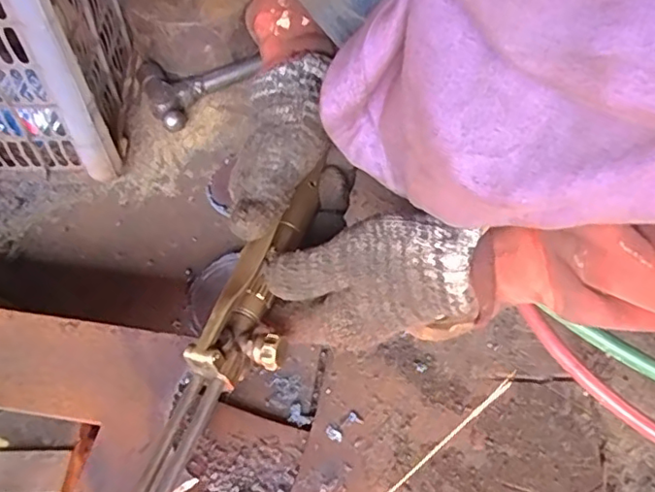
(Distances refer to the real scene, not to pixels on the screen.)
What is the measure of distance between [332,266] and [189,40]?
16.46 inches

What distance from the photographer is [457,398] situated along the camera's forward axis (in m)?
0.481

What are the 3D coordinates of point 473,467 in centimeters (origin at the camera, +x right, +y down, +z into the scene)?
(10.9, 16.6, 45.1)

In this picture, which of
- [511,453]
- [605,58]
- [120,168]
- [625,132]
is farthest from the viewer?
[120,168]

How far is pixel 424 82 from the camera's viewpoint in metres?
0.224

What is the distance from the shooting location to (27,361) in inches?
17.12

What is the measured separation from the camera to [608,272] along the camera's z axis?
0.314m

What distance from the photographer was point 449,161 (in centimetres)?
23.8

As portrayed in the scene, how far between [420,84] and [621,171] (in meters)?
0.079

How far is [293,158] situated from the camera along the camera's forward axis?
392mm

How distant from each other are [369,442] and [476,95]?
0.320 meters

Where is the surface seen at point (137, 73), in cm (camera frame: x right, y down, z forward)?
(-22.4, -20.4, 69.9)

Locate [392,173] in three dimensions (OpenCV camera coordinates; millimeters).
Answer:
(39, -43, 354)

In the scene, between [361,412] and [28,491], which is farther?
[361,412]

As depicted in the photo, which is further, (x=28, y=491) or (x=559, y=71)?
(x=28, y=491)

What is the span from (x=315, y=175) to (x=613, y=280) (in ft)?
0.689

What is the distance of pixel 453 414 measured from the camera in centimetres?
47.2

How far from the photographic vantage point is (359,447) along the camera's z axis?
0.463 m

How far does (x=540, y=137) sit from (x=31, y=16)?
1.353 ft

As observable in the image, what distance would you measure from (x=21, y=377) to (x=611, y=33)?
16.74 inches

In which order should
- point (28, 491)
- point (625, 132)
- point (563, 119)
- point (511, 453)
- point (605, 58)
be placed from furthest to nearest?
1. point (511, 453)
2. point (28, 491)
3. point (563, 119)
4. point (625, 132)
5. point (605, 58)

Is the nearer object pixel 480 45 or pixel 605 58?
pixel 605 58

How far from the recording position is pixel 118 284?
55.3cm
